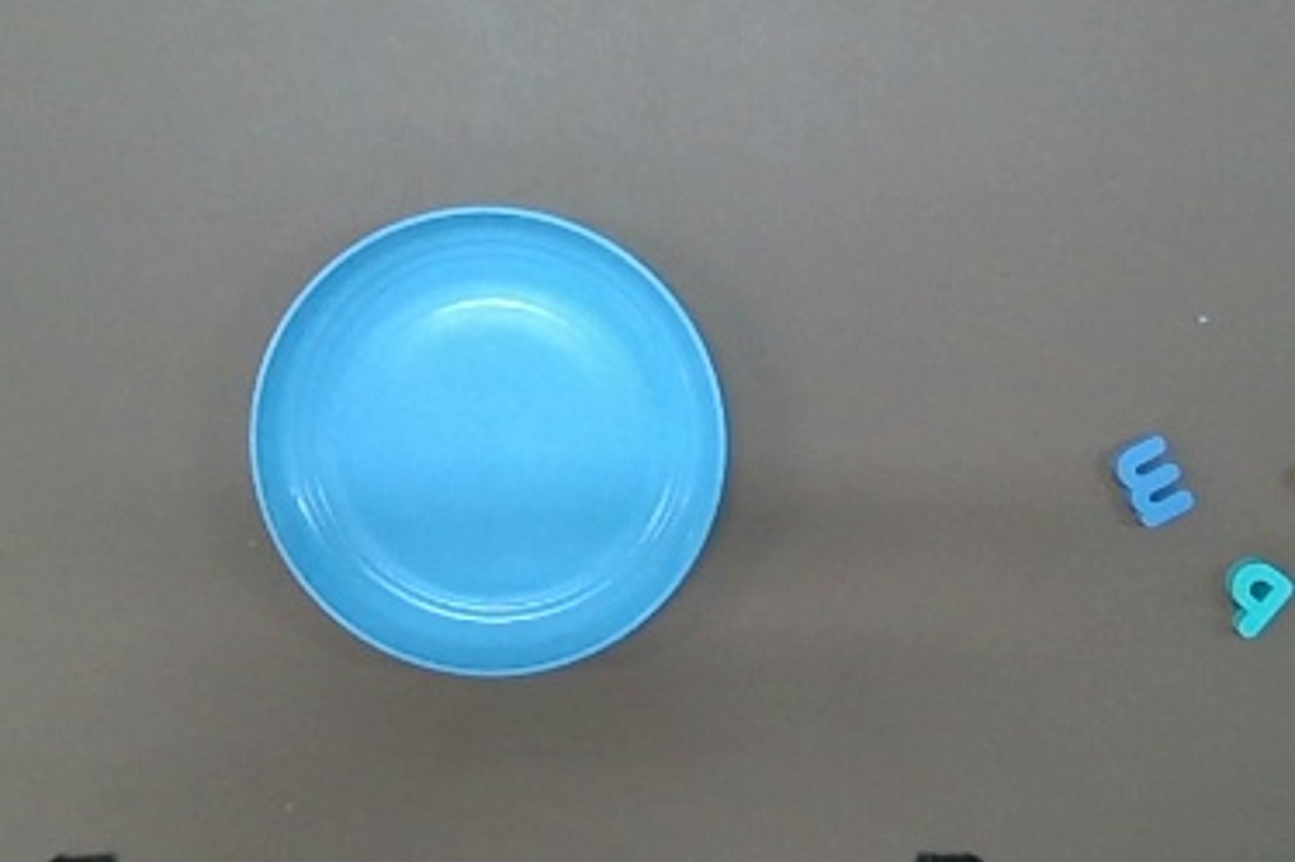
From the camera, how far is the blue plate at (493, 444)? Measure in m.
The blue plate at (493, 444) has a depth from the camera of 0.579 m.

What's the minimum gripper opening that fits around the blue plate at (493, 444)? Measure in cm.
Width-wise, the blue plate at (493, 444) comes in at 20.0 cm.

